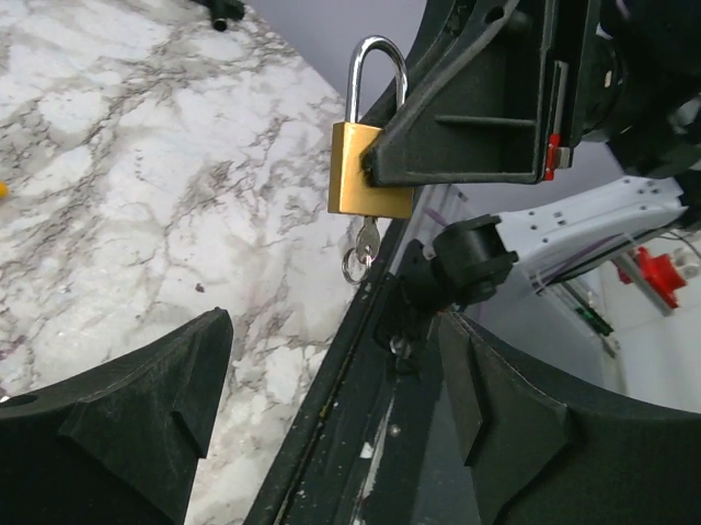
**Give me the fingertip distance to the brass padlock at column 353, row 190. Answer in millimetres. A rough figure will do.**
Approximately 46 mm.

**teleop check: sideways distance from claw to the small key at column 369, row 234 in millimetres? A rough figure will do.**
Right 13 mm.

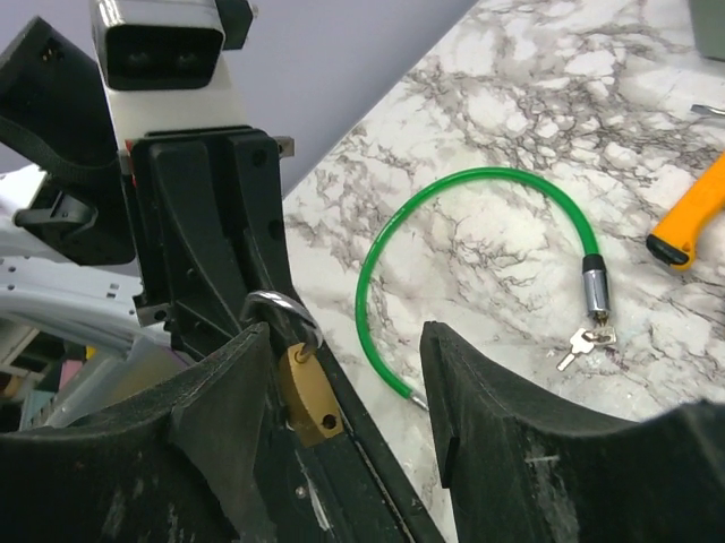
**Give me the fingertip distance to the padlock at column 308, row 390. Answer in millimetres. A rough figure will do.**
Approximately 33 mm.

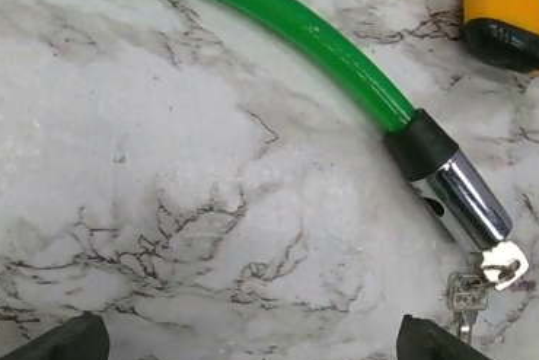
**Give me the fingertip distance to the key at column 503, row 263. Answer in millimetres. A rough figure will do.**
Approximately 130 mm.

